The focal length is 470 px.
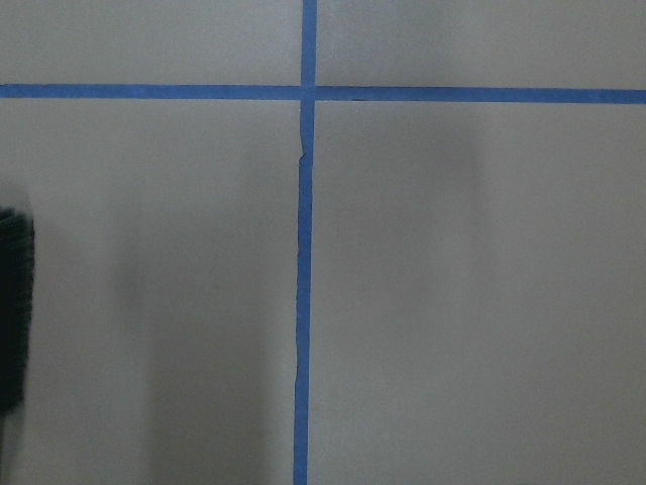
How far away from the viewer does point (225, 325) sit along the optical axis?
0.33 metres

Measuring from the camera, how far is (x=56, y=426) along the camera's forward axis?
339mm

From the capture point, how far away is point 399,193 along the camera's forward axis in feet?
1.08

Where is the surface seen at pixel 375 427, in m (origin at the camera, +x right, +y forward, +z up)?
(0.037, 0.333, -0.133)

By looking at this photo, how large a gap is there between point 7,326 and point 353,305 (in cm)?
24.9

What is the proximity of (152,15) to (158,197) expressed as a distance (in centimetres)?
12.8

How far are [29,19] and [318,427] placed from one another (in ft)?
1.17

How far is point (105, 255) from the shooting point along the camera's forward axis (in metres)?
0.34

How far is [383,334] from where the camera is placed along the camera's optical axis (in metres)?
0.33

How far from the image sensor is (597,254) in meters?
0.33

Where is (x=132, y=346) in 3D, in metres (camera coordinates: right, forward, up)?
(-0.138, 0.336, -0.076)

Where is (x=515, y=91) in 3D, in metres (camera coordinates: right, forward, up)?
(0.132, 0.324, 0.104)

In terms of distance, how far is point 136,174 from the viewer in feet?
1.09

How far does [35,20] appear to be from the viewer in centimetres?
33.1

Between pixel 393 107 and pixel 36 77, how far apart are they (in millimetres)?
255

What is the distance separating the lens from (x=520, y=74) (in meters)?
0.32

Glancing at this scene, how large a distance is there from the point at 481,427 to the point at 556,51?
26.8cm

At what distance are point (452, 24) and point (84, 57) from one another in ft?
0.85
